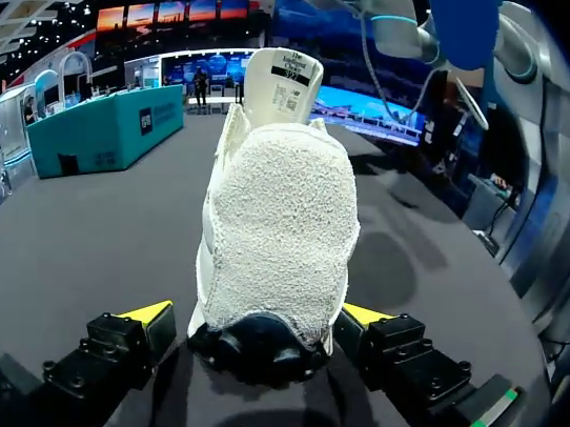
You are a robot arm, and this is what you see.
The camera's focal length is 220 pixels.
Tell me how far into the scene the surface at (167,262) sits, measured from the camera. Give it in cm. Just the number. 17.1
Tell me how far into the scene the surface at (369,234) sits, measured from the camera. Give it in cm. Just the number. 24.4
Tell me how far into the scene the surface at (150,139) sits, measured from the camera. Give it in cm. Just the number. 40.9
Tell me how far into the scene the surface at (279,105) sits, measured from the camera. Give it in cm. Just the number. 18.3
